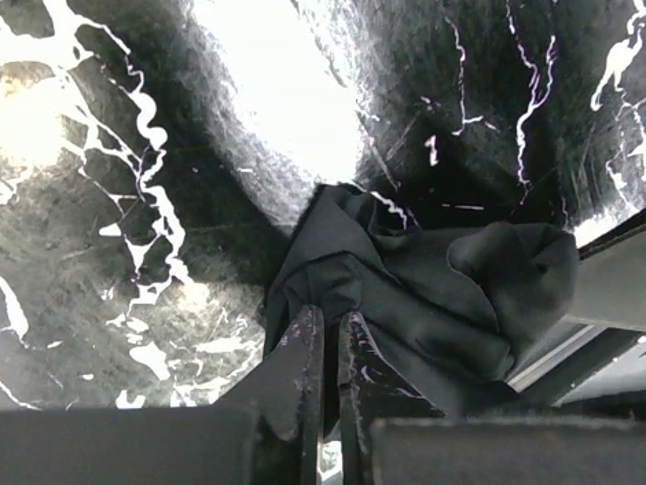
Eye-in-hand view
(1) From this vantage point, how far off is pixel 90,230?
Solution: About 13.3 cm
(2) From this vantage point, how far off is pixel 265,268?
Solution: About 15.2 cm
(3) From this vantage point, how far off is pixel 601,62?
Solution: About 15.2 cm
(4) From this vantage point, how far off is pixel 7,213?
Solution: About 12.6 cm
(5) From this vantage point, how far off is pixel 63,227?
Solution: About 13.1 cm
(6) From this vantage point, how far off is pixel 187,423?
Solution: About 4.2 cm
